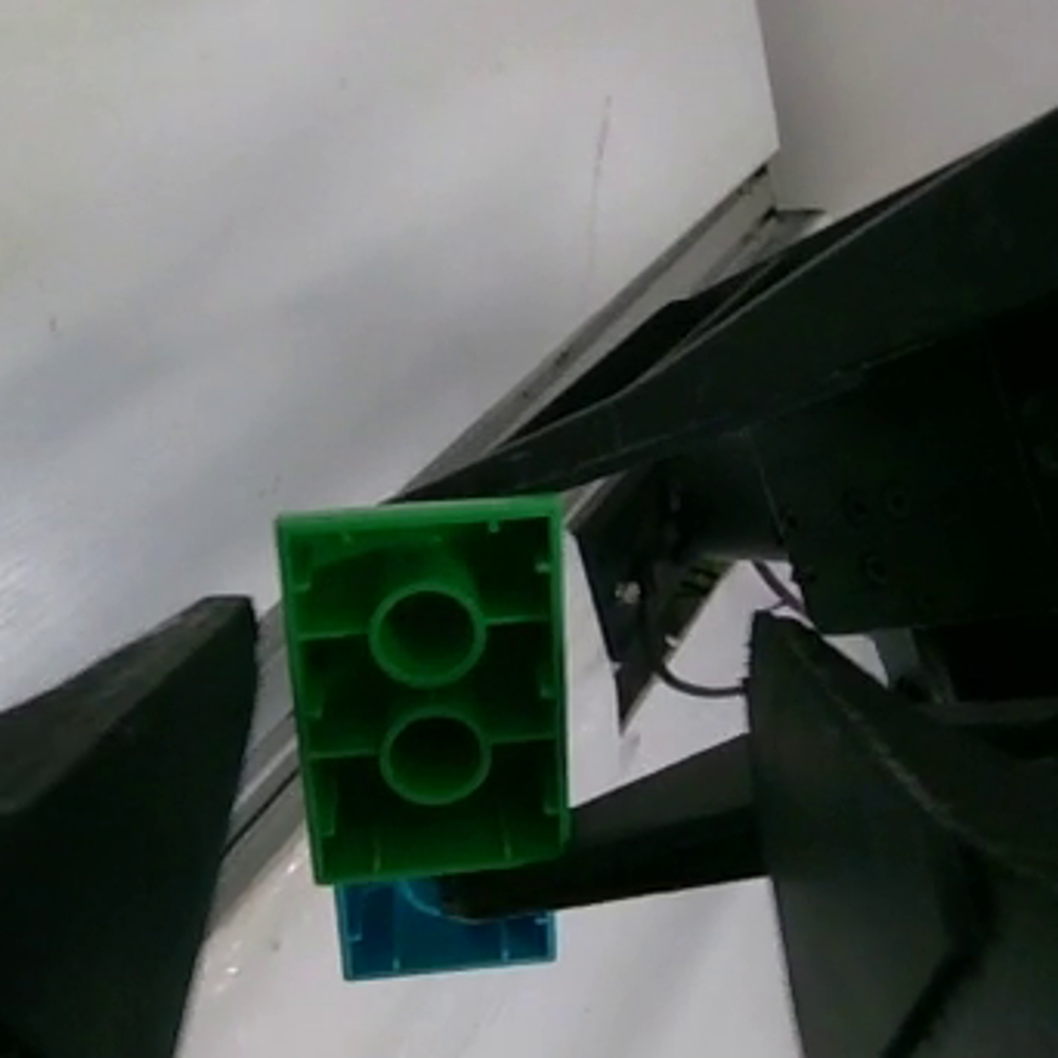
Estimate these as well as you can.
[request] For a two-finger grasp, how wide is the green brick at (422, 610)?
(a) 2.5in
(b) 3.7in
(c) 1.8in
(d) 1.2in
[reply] (d)
